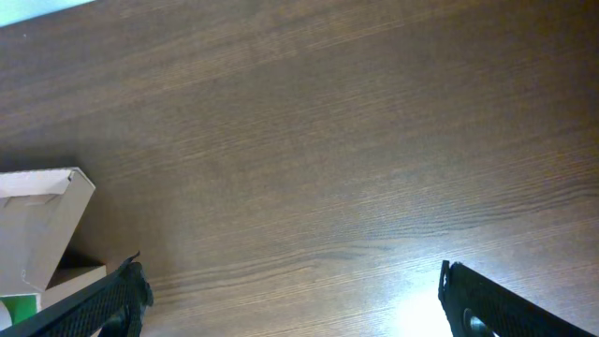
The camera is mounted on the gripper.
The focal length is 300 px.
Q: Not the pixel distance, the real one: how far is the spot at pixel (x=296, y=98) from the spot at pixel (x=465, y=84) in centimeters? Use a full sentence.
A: The spot at pixel (x=296, y=98) and the spot at pixel (x=465, y=84) are 22.2 centimeters apart.
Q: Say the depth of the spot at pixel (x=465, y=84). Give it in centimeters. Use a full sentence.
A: From where the picture was taken, the spot at pixel (x=465, y=84) is about 39.3 centimeters away.
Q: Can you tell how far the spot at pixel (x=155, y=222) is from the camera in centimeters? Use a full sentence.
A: Looking through the camera, the spot at pixel (x=155, y=222) is about 40.4 centimeters away.
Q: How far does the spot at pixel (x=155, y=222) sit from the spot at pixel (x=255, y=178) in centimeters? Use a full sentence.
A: The distance separating the spot at pixel (x=255, y=178) and the spot at pixel (x=155, y=222) is roughly 14.6 centimeters.
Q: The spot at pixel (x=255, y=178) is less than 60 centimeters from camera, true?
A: yes
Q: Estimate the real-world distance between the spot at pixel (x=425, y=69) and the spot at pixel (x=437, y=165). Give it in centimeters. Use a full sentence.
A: The direct distance between the spot at pixel (x=425, y=69) and the spot at pixel (x=437, y=165) works out to 12.6 centimeters.
